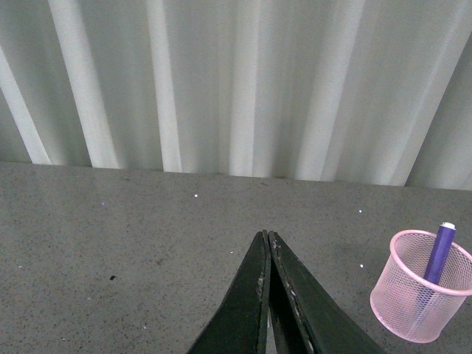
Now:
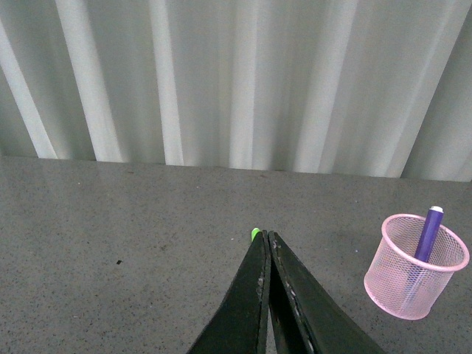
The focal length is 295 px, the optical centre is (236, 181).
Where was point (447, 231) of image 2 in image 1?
[459, 249]
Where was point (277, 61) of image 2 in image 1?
[279, 66]
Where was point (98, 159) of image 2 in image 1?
[94, 165]
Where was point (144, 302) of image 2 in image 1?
[138, 322]
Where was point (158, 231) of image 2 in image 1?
[154, 243]
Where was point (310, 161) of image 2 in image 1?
[313, 168]
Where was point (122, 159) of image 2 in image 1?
[118, 165]
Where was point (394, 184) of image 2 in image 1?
[399, 193]
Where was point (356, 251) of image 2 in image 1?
[361, 265]
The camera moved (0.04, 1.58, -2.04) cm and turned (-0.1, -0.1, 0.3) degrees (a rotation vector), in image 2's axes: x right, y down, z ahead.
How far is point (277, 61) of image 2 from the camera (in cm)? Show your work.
Match in image 1: (279, 66)
Lens distortion: small
Without the rotation = (279, 66) rotated by (0.1, 0.1, -0.3) degrees = (279, 65)
Disparity in y = 65 − 61 = 4 px, too small to triangulate
Depth by eye ≈ 53.5 cm
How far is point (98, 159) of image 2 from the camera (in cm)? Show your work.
Match in image 1: (94, 165)
Lens distortion: small
Without the rotation = (94, 165) rotated by (0.1, 0.1, -0.3) degrees = (95, 165)
Disparity in y = 165 − 159 = 6 px, too small to triangulate
Depth by eye ≈ 66.6 cm
